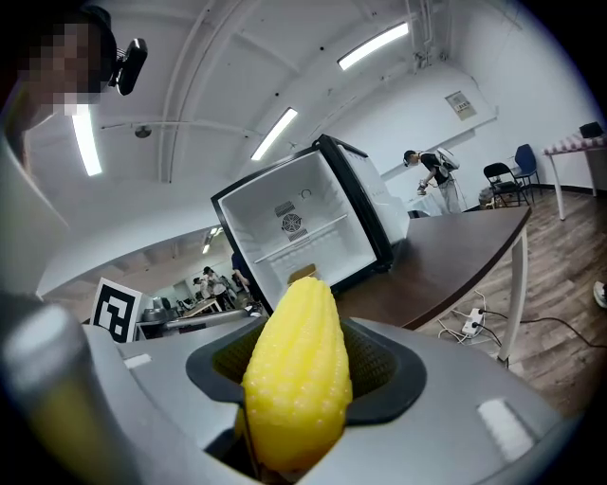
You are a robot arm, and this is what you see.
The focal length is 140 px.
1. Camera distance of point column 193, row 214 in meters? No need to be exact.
About 2.3m.
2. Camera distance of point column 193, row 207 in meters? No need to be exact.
About 2.4m.
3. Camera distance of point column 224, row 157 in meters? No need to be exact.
About 2.5m.
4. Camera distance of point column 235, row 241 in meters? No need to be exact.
About 0.4m.
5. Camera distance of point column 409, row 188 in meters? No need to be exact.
About 2.5m.
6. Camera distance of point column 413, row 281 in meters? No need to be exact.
About 0.3m.
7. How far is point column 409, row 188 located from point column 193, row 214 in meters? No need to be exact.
Straight line: 4.4m.
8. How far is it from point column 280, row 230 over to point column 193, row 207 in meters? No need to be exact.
I'd say 2.8m.
